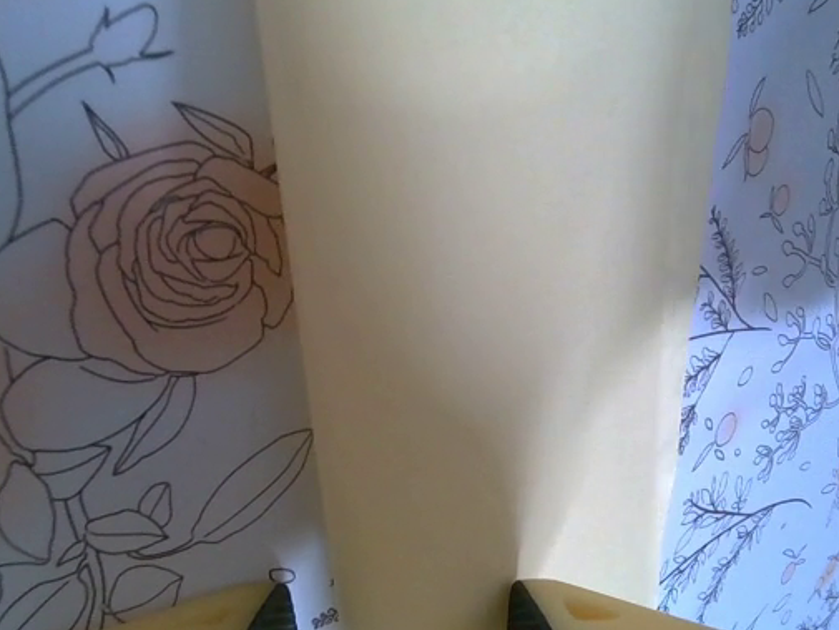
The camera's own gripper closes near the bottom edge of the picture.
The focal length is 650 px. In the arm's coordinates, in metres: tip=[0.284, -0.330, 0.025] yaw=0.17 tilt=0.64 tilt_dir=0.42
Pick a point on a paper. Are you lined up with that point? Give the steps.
Paper: at (497, 138)
Going straight down, the gripper lands at: (368, 582)
Offset right in the image ≈ 0.022 m
Offset up in the image ≈ 0.064 m
Image right, in the arm's axes = (cos(yaw), sin(yaw)) = (cos(0.17), sin(0.17)) = (0.986, 0.169)
Image up, in the arm's axes = (-sin(yaw), cos(yaw)) = (-0.169, 0.986)
Move = offset right · image right + offset up · image up = 0.022 · (0.986, 0.169) + 0.064 · (-0.169, 0.986) = (0.011, 0.067) m
New position = tip + move = (0.284, -0.330) + (0.011, 0.067) = (0.295, -0.263) m
Distance to move = √(0.011² + 0.067²) = 0.068 m
Lined up (within 0.02 m)? 0.068 ≥ 0.02, so no
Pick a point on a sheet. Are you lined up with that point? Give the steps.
Sheet: at (785, 521)
Going straight down, the gripper lands at: (368, 582)
Offset right in the image ≈ 0.153 m
Offset up in the image ≈ -0.046 m (measured in the arm's xy plane; from this camera angle, the point appears above the landing spot)
Image right, in the arm's axes = (cos(yaw), sin(yaw)) = (cos(0.17), sin(0.17)) = (0.986, 0.169)
Image up, in the arm's axes = (-sin(yaw), cos(yaw)) = (-0.169, 0.986)
Move = offset right · image right + offset up · image up = 0.153 · (0.986, 0.169) + (-0.046) · (-0.169, 0.986) = (0.159, -0.019) m
New position = tip + move = (0.284, -0.330) + (0.159, -0.019) = (0.443, -0.349) m
Distance to move = √(0.159² + (-0.019)²) = 0.160 m
Lined up (within 0.02 m)? 0.160 ≥ 0.02, so no
